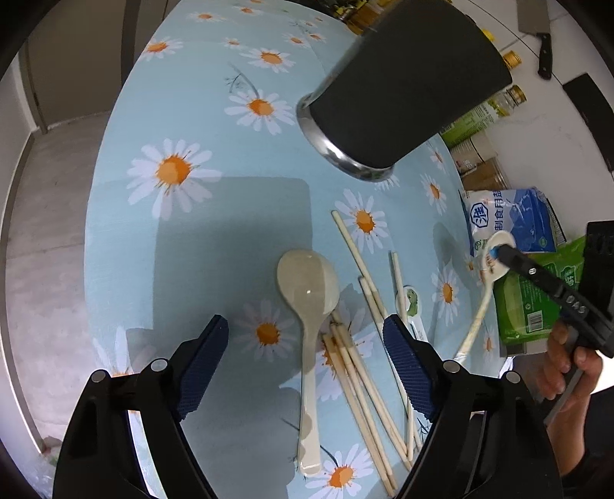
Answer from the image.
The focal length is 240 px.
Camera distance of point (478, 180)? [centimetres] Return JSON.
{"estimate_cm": 30.4}
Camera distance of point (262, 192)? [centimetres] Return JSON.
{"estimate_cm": 15.2}
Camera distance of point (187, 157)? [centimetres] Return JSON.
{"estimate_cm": 13.2}
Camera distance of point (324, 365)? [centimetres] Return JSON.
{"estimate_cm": 14.1}
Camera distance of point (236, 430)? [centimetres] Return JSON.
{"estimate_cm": 10.4}
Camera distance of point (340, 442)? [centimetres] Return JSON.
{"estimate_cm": 12.9}
